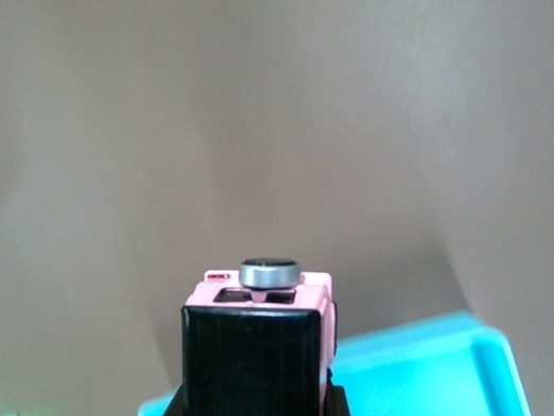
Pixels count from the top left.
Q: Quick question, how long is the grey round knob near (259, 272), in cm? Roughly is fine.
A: 2
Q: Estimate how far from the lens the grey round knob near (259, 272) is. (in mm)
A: 142
